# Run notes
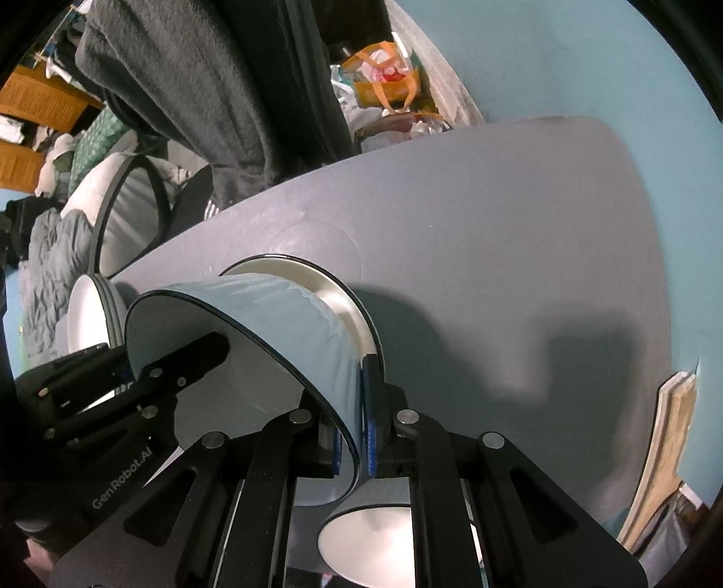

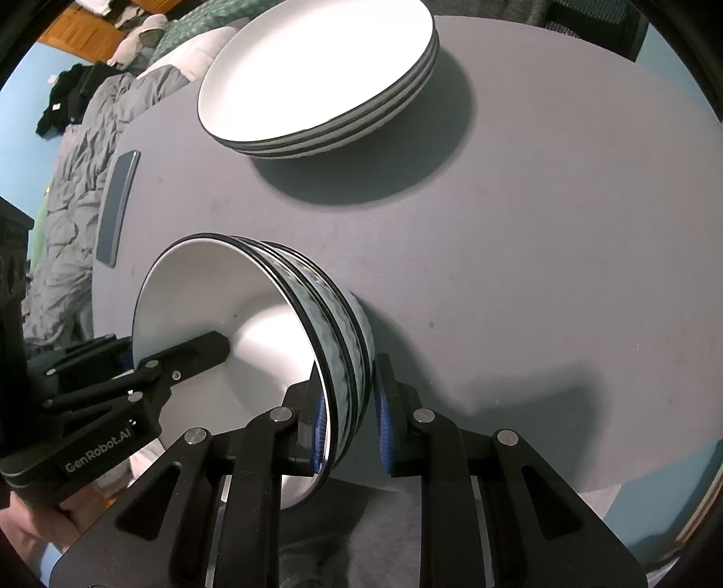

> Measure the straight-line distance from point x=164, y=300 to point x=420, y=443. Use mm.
116 mm or so.
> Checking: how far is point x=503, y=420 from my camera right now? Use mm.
131 mm or so.
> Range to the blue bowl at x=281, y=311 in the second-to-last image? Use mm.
Close to 97 mm.
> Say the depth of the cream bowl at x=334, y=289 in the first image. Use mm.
The cream bowl at x=334, y=289 in the first image sits about 146 mm away.
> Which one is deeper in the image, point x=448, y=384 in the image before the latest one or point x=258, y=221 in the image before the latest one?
Looks like point x=258, y=221 in the image before the latest one.
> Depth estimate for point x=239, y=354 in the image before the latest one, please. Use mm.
That's 153 mm.
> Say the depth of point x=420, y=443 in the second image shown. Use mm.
Somewhere near 66 mm.
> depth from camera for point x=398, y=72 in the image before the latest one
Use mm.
The depth is 522 mm.
